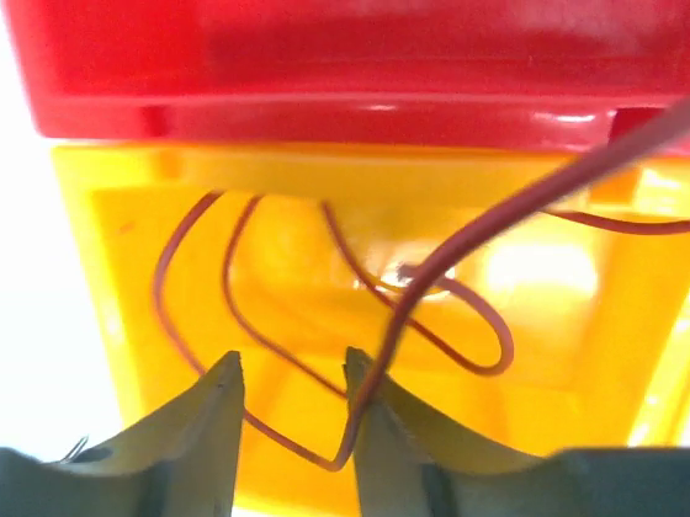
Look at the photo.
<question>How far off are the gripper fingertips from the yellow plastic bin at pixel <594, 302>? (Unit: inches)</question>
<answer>about 4.4 inches</answer>
